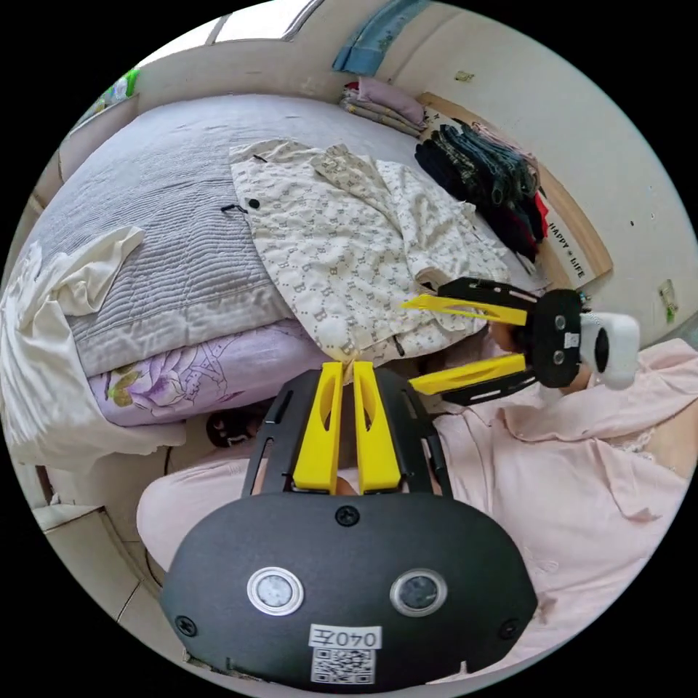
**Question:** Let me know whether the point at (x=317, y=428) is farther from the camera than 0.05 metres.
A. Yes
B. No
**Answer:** A.

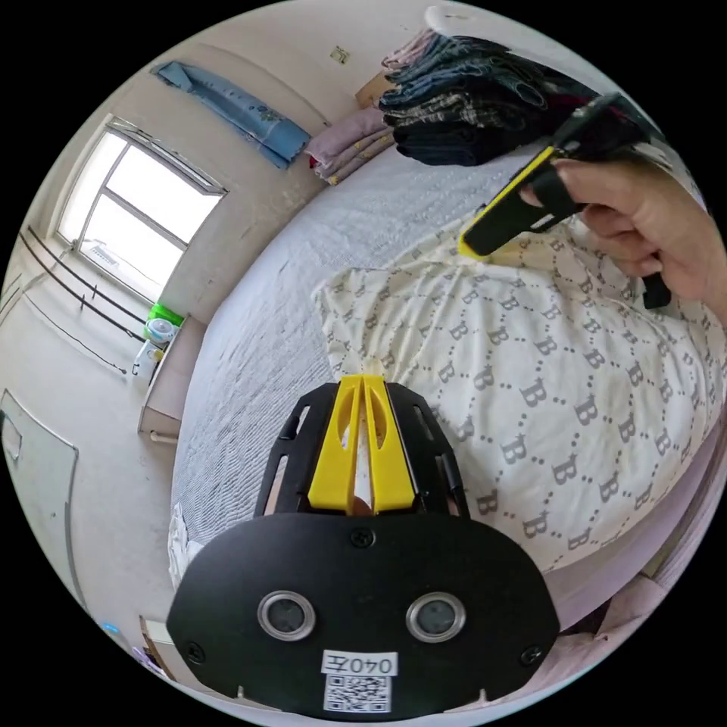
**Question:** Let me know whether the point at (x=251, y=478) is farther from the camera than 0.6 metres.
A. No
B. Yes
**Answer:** A.

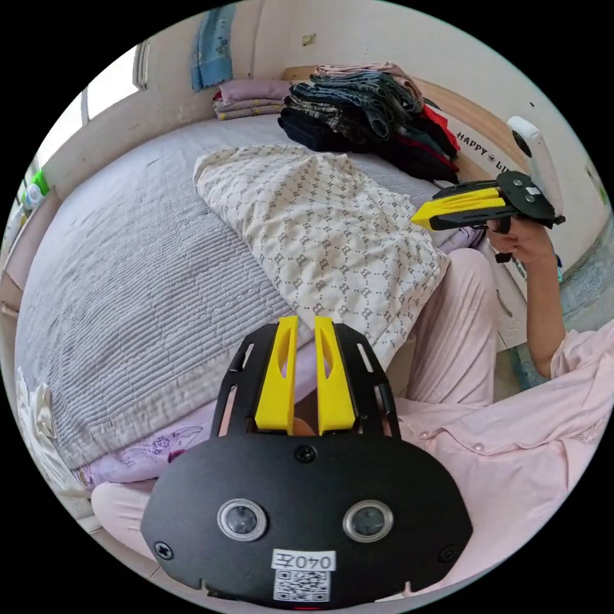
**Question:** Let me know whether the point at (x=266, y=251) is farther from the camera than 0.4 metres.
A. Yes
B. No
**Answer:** B.

